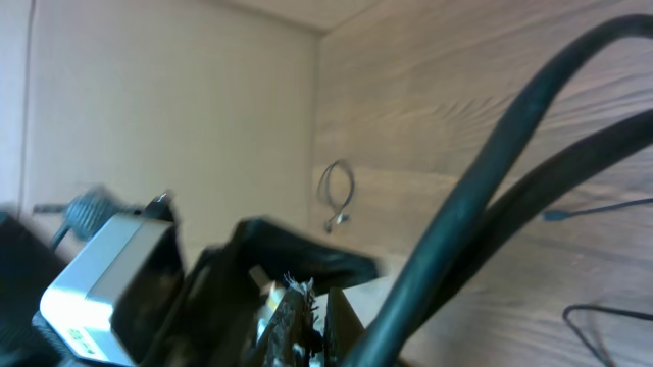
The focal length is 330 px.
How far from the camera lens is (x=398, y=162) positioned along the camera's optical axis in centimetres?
66.5

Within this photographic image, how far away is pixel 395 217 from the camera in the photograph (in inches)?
26.24

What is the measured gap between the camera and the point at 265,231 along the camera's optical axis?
197 millimetres

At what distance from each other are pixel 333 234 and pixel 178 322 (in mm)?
728

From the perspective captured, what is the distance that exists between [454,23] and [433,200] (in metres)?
0.30

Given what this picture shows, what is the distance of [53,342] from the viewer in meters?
0.16

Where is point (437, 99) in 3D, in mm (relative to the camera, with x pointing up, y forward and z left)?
(145, 581, -199)

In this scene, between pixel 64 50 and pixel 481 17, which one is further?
pixel 64 50

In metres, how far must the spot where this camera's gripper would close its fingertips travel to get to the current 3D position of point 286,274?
0.12

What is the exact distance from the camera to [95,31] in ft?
2.42

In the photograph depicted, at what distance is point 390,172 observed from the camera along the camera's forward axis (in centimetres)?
68.6

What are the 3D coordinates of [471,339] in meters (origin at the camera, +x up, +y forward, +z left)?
(-0.244, 0.507, -0.228)

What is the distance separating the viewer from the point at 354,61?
0.81 m

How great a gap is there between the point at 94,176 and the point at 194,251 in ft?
0.96

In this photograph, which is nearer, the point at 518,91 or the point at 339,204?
the point at 518,91

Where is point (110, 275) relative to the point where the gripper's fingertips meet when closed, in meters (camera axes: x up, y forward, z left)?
(0.002, 0.020, 0.074)

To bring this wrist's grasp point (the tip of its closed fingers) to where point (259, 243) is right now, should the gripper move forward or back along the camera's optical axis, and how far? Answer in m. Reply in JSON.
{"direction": "forward", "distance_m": 0.099}

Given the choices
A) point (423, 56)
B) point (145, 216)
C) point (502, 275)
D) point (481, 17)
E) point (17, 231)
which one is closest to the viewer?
point (145, 216)

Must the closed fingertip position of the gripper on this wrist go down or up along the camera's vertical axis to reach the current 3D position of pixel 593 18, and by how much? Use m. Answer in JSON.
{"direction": "up", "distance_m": 0.223}

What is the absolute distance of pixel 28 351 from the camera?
15.9 centimetres

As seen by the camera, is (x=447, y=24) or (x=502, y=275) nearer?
(x=502, y=275)

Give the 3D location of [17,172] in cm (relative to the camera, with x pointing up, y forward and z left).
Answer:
(1.9, 69.0, 64.3)

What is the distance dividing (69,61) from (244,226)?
783 mm

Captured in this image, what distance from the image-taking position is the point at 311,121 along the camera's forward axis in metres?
1.00

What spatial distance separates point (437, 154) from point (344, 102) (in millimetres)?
344

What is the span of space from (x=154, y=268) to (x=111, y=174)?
2.531ft

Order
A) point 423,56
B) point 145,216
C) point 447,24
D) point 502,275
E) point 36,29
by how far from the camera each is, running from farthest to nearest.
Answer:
point 36,29
point 423,56
point 447,24
point 502,275
point 145,216
